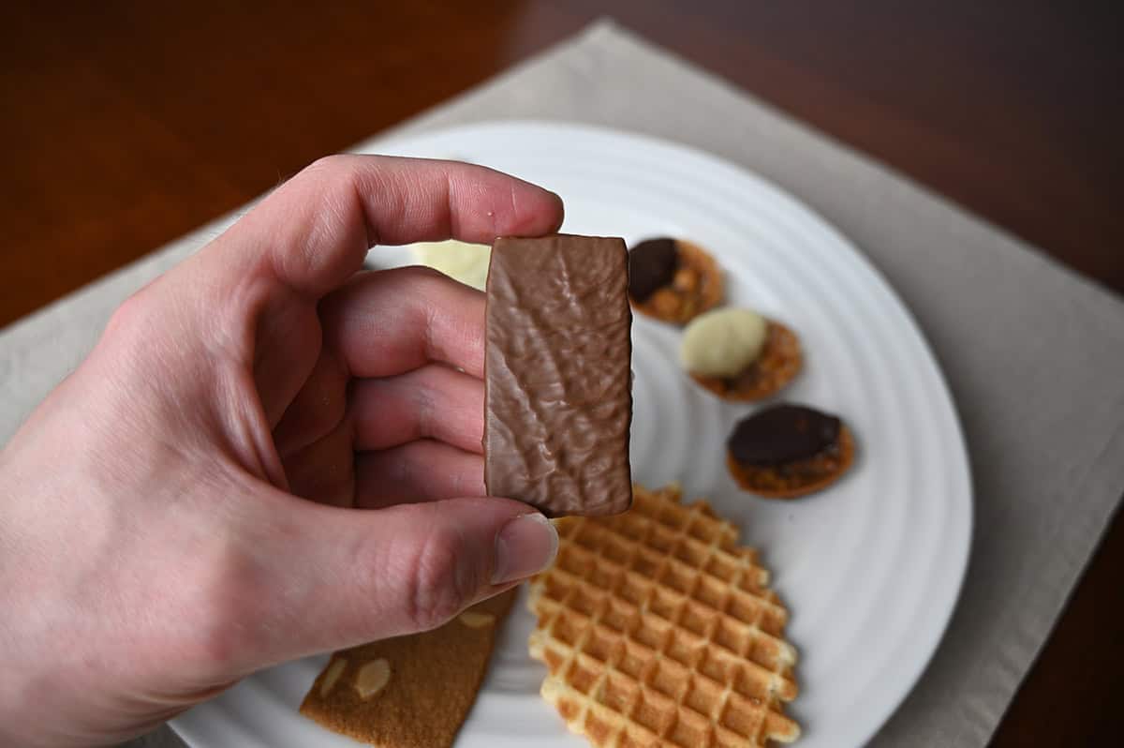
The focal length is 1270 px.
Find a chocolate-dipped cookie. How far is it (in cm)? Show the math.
Location: (740, 354)
Endpoints: (681, 344), (802, 365)
Size in pixels = sqrt((802 - 681)**2 + (365 - 344)**2) = 123 px
Actual size ~ 3.8 cm
Distance = focal length * actual size / size in pixels = 1270 * 3.8 / 123 = 39.2 cm
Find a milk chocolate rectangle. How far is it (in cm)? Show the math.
Location: (560, 373)
Endpoints: (555, 236), (562, 516)
Size in pixels = sqrt((562 - 555)**2 + (516 - 236)**2) = 280 px
Actual size ~ 6.6 cm
Distance = focal length * actual size / size in pixels = 1270 * 6.6 / 280 = 29.9 cm
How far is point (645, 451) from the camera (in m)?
0.383
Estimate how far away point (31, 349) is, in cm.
38.7
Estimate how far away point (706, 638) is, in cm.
34.4
